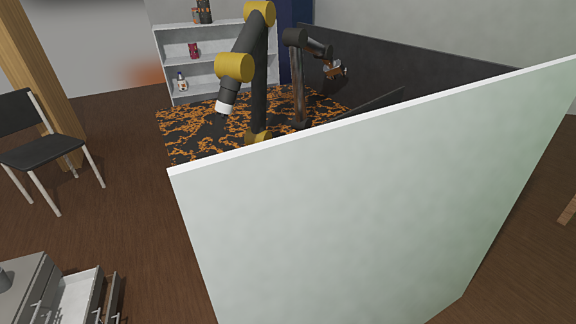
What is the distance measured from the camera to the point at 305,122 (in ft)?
4.767

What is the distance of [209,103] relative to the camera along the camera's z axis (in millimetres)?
2047

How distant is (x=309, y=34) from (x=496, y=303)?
2046 mm

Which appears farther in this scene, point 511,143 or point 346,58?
point 346,58

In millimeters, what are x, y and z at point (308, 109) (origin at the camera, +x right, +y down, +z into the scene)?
(139, -361, 1904)

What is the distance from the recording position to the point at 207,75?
2.399 m

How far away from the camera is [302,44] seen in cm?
121.3

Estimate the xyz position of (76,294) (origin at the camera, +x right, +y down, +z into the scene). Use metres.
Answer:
(-1.080, 0.675, 1.413)

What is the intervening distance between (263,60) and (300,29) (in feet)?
0.695

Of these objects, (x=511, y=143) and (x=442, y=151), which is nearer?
(x=442, y=151)

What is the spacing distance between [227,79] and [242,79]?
0.052 metres

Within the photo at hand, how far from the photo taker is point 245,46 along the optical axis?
0.946 m

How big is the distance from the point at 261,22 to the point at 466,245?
1.191m

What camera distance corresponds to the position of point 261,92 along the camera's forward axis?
1.210 meters

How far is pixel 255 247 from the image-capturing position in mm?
500

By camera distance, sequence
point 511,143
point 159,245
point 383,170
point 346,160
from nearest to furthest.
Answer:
point 346,160 → point 383,170 → point 511,143 → point 159,245

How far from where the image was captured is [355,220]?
2.027 feet

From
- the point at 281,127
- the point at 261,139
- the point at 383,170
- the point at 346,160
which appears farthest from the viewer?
the point at 281,127

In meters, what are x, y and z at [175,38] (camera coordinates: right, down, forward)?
(-0.881, -0.972, 2.172)

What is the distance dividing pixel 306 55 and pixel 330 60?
67.3 cm

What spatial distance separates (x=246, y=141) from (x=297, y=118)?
31.8 cm

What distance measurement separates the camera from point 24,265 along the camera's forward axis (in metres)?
1.272

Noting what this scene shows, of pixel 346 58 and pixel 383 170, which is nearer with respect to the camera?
pixel 383 170
